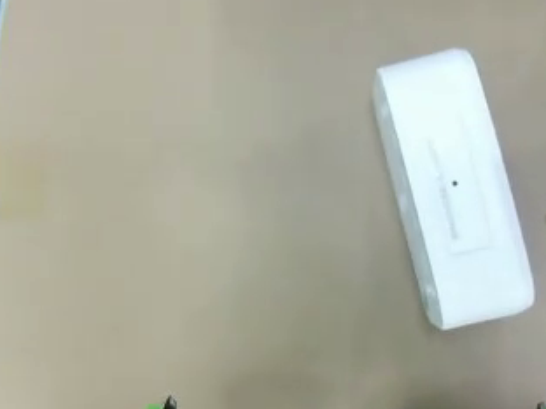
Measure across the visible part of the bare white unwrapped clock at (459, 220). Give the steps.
True size ≈ 13.1 cm
Endpoints: (418, 58), (485, 321)
Size in the image = √((485 - 418)² + (321 - 58)²) = 271 px
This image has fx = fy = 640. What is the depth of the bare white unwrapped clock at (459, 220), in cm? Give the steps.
Distance from the camera = focal length × true size / size in the image = 640 × 13.1 / 271 = 30.9 cm
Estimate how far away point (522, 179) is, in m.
0.364
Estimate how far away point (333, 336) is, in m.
0.358
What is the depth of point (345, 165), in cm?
36.4
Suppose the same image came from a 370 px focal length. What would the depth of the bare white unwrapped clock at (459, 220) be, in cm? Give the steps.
Distance from the camera = focal length × true size / size in the image = 370 × 13.1 / 271 = 17.9 cm
